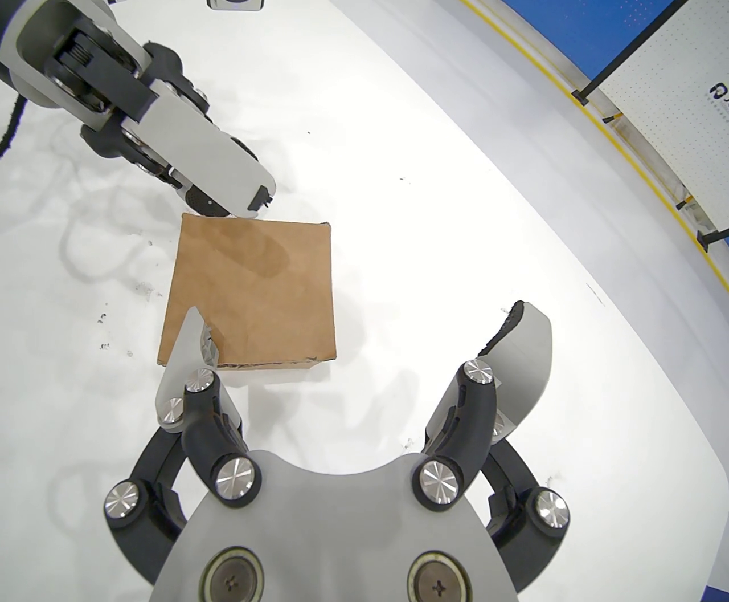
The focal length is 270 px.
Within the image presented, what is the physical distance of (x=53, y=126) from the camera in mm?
233

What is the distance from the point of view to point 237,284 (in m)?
0.145

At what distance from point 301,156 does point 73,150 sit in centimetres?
19.5

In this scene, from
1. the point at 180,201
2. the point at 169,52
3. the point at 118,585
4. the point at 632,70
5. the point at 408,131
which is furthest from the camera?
the point at 632,70

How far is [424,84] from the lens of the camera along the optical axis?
140.1 cm

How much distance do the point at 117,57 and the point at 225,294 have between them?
4.02 inches

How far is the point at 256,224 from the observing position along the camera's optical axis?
0.529 feet

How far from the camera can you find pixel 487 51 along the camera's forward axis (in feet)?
5.565

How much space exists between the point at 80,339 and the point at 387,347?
22.3cm

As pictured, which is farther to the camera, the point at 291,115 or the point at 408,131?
the point at 408,131

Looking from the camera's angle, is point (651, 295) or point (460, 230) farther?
point (651, 295)

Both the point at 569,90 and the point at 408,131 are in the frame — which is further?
the point at 569,90

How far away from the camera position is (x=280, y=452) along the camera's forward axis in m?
0.197

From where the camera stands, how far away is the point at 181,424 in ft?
0.270

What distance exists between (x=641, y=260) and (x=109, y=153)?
2183mm

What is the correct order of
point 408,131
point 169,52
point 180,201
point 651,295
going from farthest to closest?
1. point 651,295
2. point 408,131
3. point 180,201
4. point 169,52

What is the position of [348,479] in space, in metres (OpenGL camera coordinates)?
(0.000, -0.041, -0.060)

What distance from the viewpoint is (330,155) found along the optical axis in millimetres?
295

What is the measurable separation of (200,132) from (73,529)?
23.7 cm

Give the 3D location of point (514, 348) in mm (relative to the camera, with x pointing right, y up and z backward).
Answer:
(48, -17, -80)

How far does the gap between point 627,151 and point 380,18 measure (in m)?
1.871

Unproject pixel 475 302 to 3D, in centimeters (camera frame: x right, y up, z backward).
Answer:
(12.7, -1.2, -27.9)

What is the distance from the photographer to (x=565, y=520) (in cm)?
6.4
